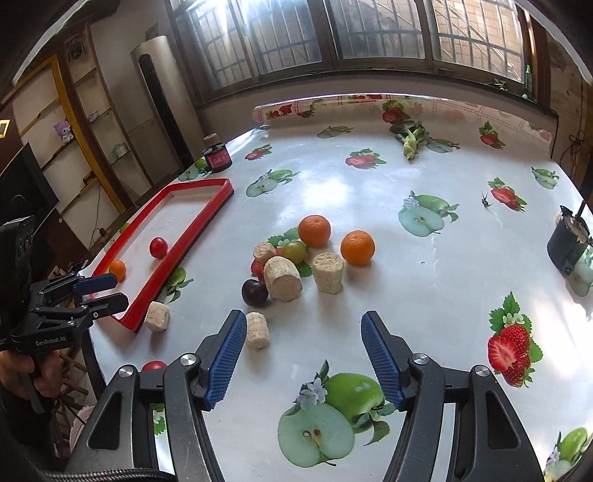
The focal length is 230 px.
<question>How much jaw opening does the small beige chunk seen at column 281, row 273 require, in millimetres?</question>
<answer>31</answer>
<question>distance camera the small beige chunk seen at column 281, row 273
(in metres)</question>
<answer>0.203</answer>
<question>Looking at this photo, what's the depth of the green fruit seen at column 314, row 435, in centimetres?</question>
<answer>13.3</answer>
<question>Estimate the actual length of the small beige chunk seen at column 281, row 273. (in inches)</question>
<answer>1.7</answer>
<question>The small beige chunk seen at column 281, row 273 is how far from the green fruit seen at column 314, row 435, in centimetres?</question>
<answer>14.2</answer>
